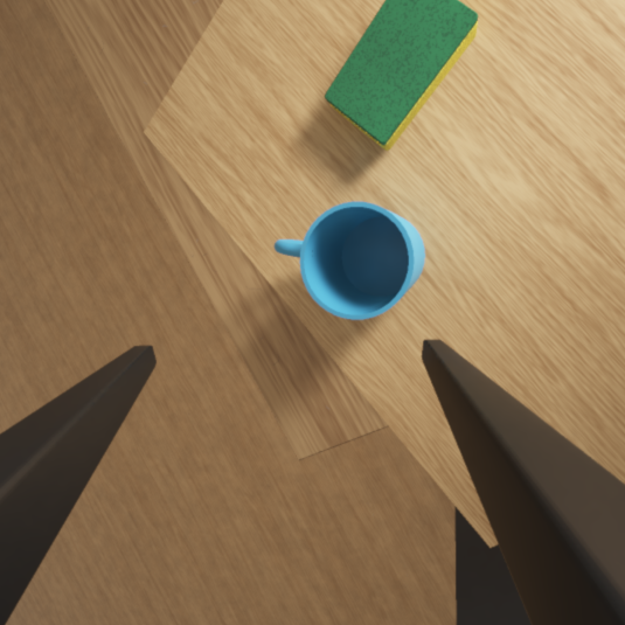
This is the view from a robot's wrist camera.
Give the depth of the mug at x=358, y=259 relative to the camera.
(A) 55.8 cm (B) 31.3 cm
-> (B) 31.3 cm
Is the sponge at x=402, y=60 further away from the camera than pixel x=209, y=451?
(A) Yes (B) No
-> (B) No
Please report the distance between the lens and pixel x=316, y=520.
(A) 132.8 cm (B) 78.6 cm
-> (A) 132.8 cm
